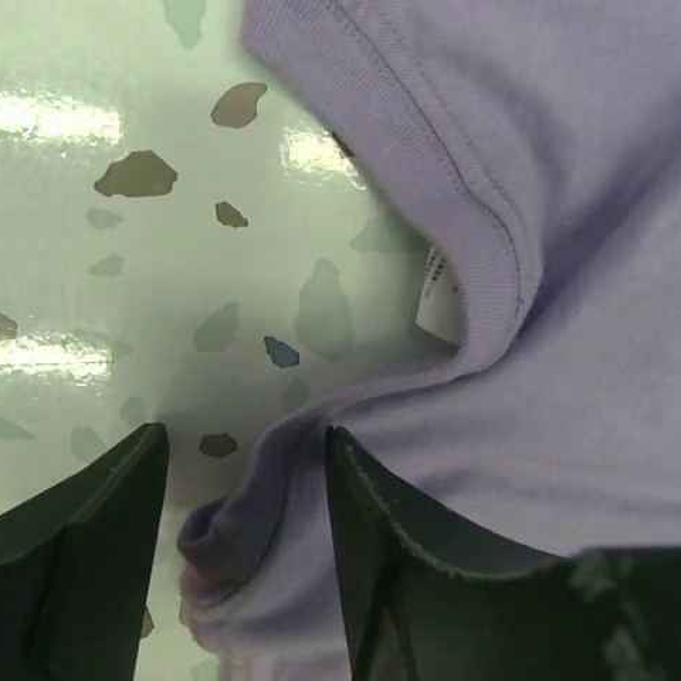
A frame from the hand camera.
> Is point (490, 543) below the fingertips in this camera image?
Yes.
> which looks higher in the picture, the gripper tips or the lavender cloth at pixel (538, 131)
In the picture, the lavender cloth at pixel (538, 131) appears higher than the gripper tips.
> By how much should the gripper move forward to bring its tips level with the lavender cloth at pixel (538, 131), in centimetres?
4.8 cm along the approach axis.
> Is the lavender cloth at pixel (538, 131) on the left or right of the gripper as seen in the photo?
I'm going with right.
